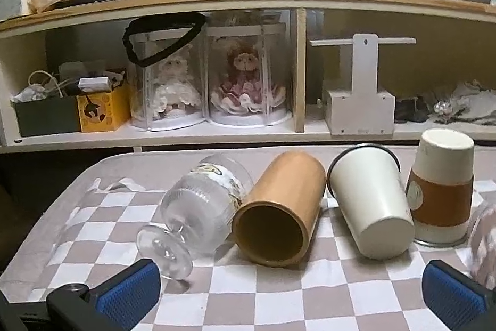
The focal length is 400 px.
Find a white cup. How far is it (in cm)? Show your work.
Position in the image: (364, 179)
Edges: (340, 209), (404, 193)
Span in the image = √((404 - 340)² + (209 - 193)²) = 66 px
Physical span ≈ 6.5 cm
Distance = focal length × physical span / span in the image = 400 × 6.5 / 66 = 39.4 cm
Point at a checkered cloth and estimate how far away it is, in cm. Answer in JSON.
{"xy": [340, 311], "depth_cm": 30.7}
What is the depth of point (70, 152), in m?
0.823
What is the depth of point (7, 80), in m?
0.755
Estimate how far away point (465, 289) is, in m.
0.108
